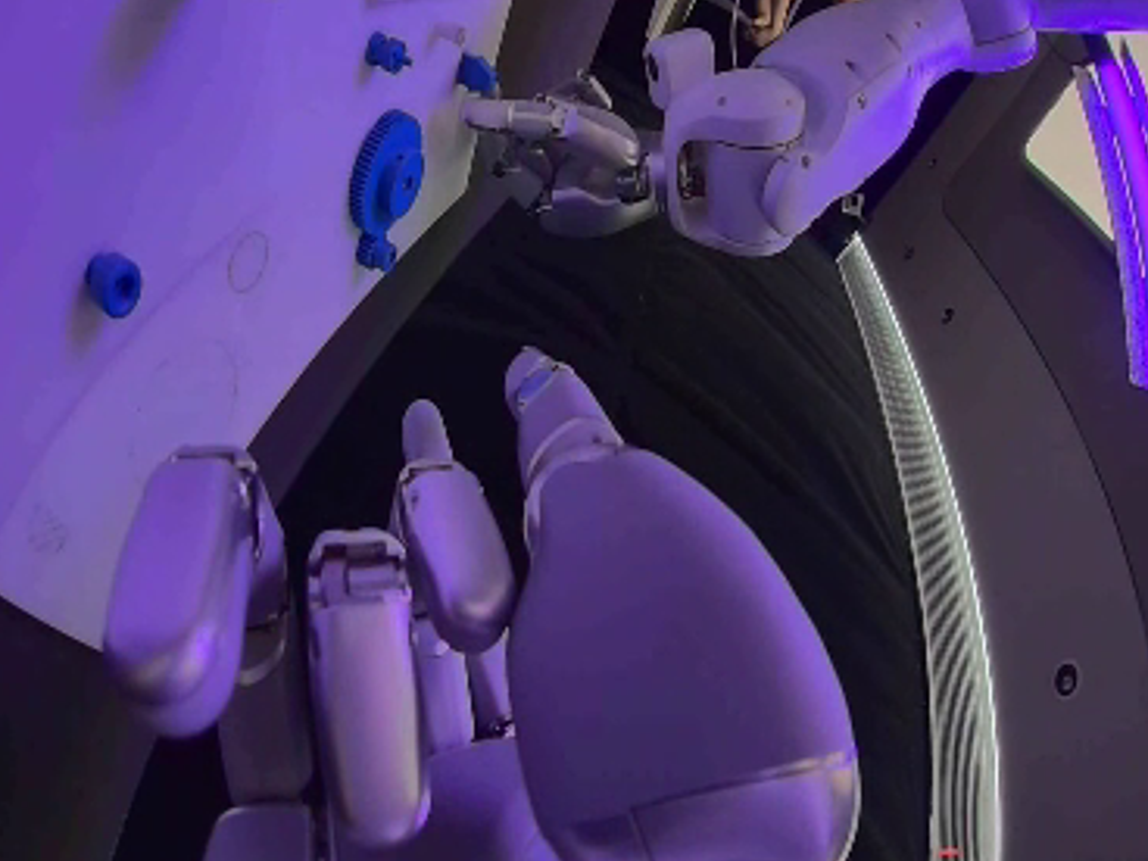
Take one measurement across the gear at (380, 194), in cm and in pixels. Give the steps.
Actual span ≈ 7.7 cm
Edge pixels: (358, 261), (408, 113)
Span in the image = sqrt((408 - 358)^2 + (261 - 113)^2) = 156 px
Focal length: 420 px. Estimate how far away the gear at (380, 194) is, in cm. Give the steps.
Distance = focal length * actual span / span in the image = 420 * 7.7 / 156 = 20.7 cm
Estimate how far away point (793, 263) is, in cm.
175.9
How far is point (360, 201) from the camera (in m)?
0.193
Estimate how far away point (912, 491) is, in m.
1.241
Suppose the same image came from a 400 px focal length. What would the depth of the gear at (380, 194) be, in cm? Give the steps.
Distance = focal length * actual span / span in the image = 400 * 7.7 / 156 = 19.7 cm
